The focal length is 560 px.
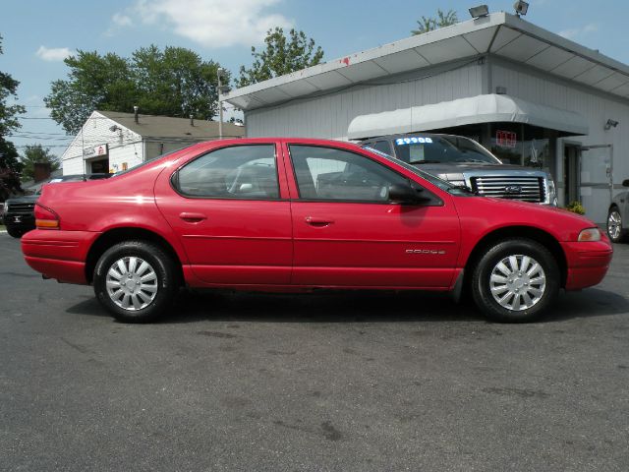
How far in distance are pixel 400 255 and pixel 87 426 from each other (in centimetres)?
269

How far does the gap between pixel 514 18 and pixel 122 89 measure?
186ft

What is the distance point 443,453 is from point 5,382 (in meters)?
2.61

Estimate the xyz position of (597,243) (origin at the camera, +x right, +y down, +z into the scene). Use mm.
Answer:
(2409, 63, 4809)

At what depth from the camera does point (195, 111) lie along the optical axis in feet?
222

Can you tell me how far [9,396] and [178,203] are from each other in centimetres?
203

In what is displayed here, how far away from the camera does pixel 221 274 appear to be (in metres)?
4.71

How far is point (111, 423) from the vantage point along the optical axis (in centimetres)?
281

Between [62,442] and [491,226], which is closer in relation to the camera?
[62,442]

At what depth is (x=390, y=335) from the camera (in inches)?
173

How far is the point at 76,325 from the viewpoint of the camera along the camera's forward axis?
4.78m

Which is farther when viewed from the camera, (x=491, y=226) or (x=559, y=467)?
(x=491, y=226)

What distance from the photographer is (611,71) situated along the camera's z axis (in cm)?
1689

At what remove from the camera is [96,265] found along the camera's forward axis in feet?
15.6

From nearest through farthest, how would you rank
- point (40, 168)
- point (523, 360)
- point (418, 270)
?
point (523, 360), point (418, 270), point (40, 168)

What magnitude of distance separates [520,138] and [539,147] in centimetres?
123

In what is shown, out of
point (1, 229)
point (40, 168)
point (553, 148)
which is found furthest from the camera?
point (40, 168)

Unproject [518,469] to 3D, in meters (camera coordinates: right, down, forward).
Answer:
(0.85, 0.97, 2.34)

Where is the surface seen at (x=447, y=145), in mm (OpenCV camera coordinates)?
(1924, -1313, 8148)

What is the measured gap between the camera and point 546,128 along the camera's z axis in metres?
14.4

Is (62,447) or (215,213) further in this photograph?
(215,213)

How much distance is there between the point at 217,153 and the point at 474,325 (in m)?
2.61

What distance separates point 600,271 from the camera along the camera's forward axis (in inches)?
189
